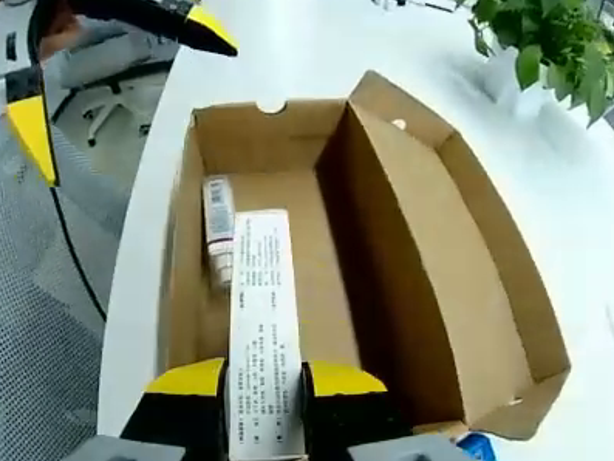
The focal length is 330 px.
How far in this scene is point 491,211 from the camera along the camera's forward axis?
0.995ft

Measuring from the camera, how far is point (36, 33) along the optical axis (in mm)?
114

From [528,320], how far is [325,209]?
0.232m

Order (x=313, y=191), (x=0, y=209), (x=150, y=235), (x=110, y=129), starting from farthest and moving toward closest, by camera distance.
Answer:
(x=110, y=129) > (x=313, y=191) > (x=150, y=235) > (x=0, y=209)

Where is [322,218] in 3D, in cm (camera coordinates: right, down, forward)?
(1.5, -1.1, 32.0)

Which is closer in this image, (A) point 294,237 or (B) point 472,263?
(B) point 472,263

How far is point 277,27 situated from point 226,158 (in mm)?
529

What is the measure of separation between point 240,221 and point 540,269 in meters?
0.346

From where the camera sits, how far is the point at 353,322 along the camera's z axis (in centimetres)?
26.0

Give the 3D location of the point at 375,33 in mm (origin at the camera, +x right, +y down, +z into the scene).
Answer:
(180, -474, 679)

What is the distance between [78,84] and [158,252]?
5.332 ft

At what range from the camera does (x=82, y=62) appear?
1285 millimetres

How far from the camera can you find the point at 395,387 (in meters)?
0.213

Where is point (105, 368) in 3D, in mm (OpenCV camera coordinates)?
(-161, 117, 214)

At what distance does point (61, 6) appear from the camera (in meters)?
0.138

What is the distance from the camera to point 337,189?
0.338m

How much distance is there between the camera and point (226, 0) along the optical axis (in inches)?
32.81

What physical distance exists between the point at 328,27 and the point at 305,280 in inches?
26.43

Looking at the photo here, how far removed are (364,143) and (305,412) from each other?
0.754 feet

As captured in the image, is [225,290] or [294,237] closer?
[225,290]

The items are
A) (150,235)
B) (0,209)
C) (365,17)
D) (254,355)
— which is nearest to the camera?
(254,355)

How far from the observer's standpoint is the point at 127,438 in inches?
2.20

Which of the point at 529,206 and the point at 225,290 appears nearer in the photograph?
the point at 225,290
